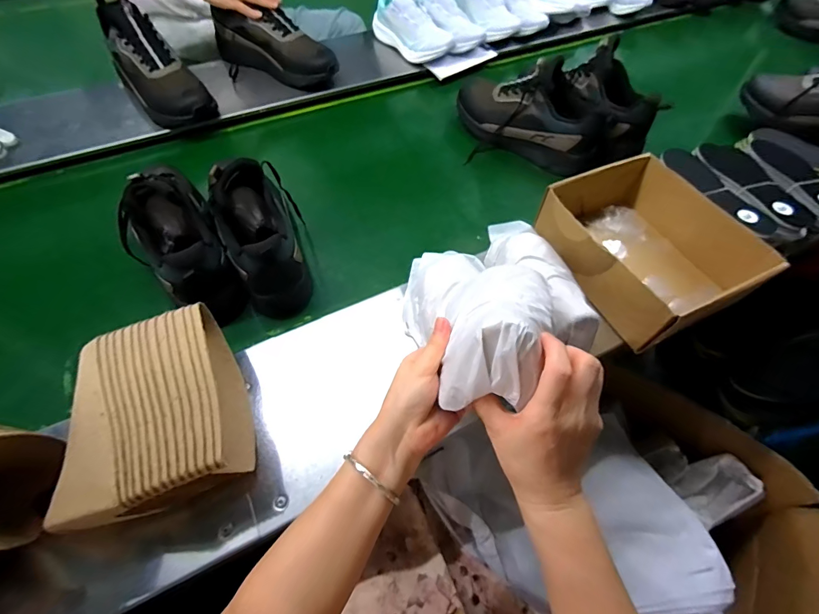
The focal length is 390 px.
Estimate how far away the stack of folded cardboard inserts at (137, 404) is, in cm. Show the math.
Endpoints: (153, 317), (152, 514)
Real span ~ 21.8 cm
Apparent span = sqrt((153 - 152)**2 + (514 - 317)**2) = 197 px
Distance from the camera = focal length * real span / apparent span = 390 * 21.8 / 197 = 43.2 cm
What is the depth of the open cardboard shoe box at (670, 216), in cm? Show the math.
Endpoints: (602, 166), (711, 313)
Real span ~ 28.5 cm
Apparent span = sqrt((711 - 602)**2 + (313 - 166)**2) = 183 px
Distance from the camera = focal length * real span / apparent span = 390 * 28.5 / 183 = 60.7 cm
